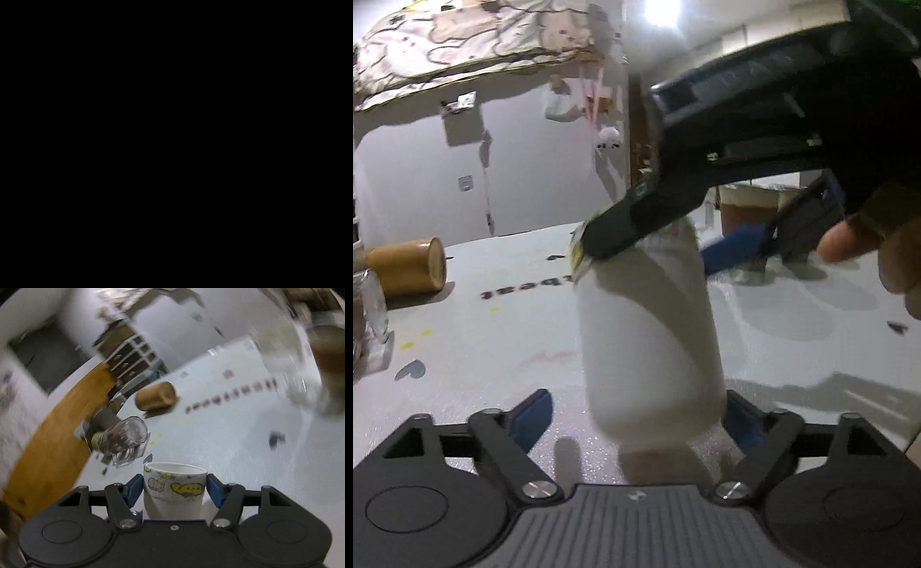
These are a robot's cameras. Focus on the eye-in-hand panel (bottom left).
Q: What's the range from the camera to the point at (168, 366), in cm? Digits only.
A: 130.3
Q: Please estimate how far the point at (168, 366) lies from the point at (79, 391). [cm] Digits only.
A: 82.3
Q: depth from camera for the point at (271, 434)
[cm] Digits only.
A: 19.8
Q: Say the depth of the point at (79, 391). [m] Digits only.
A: 1.179
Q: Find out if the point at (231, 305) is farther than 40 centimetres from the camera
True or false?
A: true
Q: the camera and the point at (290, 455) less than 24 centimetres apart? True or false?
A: true
